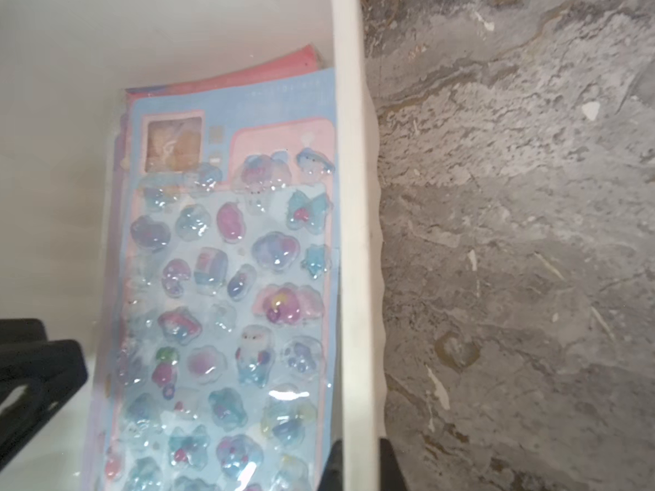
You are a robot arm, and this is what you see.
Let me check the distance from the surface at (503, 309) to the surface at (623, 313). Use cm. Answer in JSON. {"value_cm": 3.4}
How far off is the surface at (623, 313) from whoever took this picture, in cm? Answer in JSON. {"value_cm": 10.3}
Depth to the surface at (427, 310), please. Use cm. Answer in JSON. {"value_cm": 12.8}
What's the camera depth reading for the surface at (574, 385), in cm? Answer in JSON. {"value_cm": 10.6}
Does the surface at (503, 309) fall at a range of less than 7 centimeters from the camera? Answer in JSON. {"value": false}
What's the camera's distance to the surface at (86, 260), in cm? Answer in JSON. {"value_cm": 16.1}
